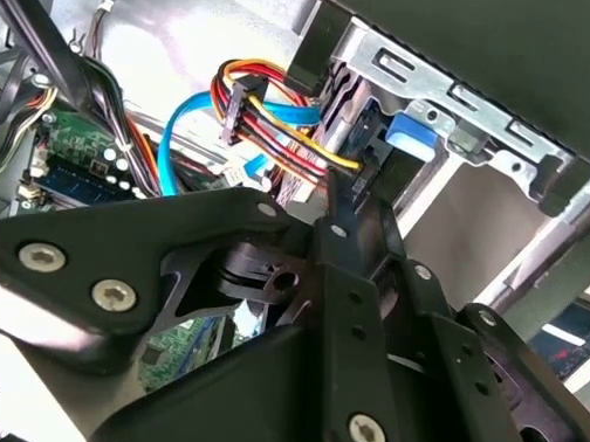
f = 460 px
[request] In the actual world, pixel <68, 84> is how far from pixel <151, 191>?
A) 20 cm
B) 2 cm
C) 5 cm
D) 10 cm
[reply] D
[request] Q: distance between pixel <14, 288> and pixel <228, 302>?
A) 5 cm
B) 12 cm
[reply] A
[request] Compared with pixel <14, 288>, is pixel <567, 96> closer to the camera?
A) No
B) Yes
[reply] A
